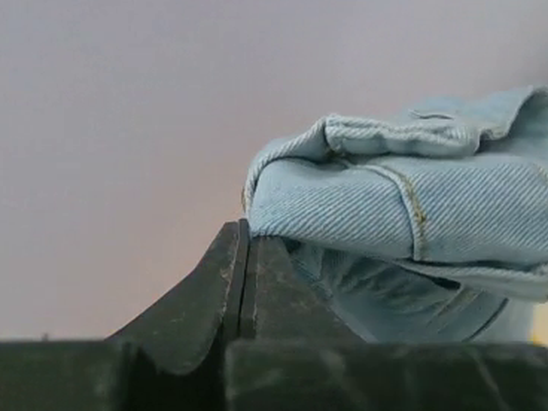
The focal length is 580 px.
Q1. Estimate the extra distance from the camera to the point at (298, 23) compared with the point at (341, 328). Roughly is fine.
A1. About 14 inches.

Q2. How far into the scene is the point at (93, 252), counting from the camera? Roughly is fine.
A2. About 21 inches.

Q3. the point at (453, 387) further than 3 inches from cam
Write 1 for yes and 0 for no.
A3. 0

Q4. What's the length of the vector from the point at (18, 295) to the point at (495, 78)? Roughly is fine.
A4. About 19 inches.

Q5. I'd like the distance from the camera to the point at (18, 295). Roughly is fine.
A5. About 21 inches.

